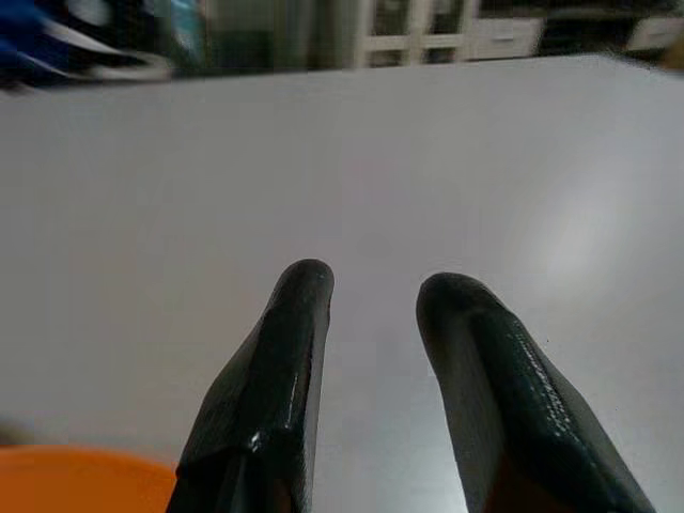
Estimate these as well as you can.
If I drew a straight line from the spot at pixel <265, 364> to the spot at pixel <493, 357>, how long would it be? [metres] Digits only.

0.04

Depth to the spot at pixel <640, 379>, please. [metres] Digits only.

0.23

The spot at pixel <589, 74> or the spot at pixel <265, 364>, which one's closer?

spot at pixel <265, 364>

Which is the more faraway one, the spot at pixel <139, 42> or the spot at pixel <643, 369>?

spot at pixel <139, 42>

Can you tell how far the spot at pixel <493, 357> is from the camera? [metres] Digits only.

0.07

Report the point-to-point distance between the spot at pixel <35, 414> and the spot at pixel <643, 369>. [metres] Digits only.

0.31

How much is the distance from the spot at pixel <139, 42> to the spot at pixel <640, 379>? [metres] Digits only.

0.96

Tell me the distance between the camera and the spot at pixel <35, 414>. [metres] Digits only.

0.20

